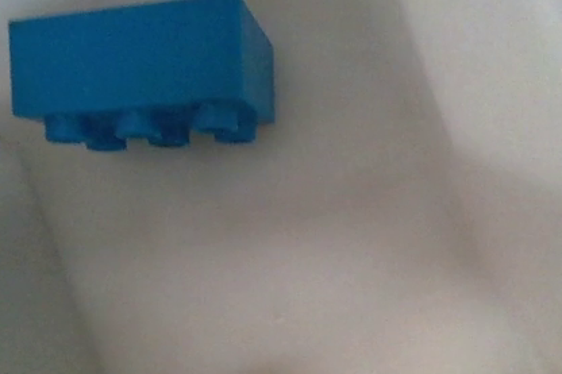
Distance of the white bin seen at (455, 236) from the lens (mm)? Approximately 120mm.
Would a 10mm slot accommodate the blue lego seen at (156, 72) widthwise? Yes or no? no
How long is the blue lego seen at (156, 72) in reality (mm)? It comes to about 53mm.
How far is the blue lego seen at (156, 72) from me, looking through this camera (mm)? Roughly 97mm from the viewpoint.
